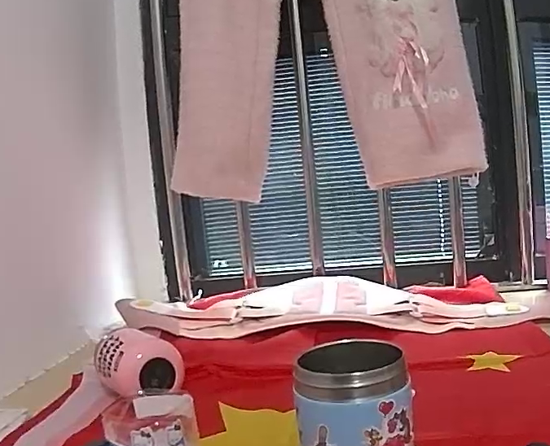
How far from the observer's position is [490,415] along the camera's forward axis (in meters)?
0.53

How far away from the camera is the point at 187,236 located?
1191 mm

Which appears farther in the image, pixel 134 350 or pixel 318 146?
pixel 318 146

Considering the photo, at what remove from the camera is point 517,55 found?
1.02 metres

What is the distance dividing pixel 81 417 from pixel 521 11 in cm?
104.0

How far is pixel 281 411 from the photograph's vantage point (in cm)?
60.9

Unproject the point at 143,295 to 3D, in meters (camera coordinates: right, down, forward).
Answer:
(-0.286, 0.152, 1.287)

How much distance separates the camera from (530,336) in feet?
2.46

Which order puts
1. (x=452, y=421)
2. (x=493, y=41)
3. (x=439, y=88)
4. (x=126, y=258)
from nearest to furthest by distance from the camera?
(x=452, y=421) → (x=439, y=88) → (x=493, y=41) → (x=126, y=258)

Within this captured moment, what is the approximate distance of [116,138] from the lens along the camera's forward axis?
1237 millimetres

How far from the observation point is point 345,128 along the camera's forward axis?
1.11 m

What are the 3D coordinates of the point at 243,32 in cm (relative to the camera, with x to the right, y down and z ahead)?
(-5.9, -33.5, 102.6)

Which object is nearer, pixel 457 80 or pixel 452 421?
pixel 452 421

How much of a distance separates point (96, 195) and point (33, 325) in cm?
33.7

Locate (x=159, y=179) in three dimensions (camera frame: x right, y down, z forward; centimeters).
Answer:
(-24.1, -9.3, 124.5)

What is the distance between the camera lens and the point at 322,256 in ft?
3.70

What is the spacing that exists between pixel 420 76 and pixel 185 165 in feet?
1.41

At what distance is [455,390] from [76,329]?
2.166ft

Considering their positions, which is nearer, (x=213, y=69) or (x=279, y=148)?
(x=213, y=69)

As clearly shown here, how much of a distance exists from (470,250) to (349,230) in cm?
24.9

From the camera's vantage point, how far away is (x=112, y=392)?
724 millimetres

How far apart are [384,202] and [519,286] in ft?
1.00

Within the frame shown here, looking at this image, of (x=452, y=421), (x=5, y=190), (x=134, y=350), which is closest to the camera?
(x=452, y=421)
